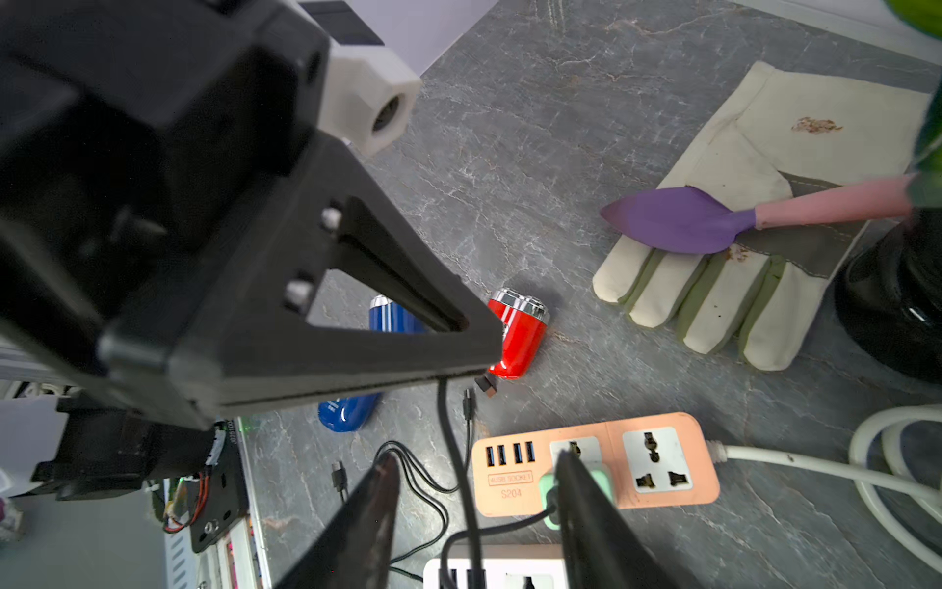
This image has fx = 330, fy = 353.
In gripper-forward terms, how far away is the work glove seen at [815, 92] from the tips, in centimetres? 26.0 cm
What's the left-right and up-down distance between where the gripper is pointing and the purple trowel seen at [673, 219], in centimetres? Right: 16.7 cm; up: 1.0 cm
Figure out whether the work glove seen at [815, 92] lies left or right of the hand. Right
